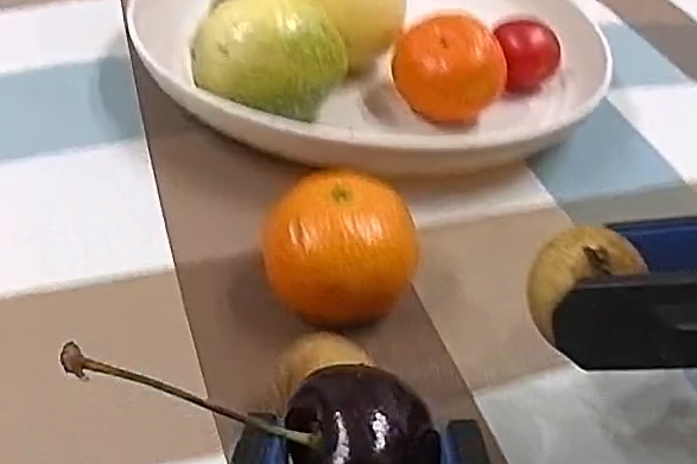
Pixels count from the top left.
**Does the dark cherry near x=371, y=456 have to move farther from or closer to the camera to get to the orange near x=337, y=241?**
Farther.

**Is the orange near x=337, y=241 narrow enough for the jaws at an opening of 7 centimetres?**
Yes.

**To land on the dark cherry, should the orange near x=337, y=241 move up or down on screen?**
Down.

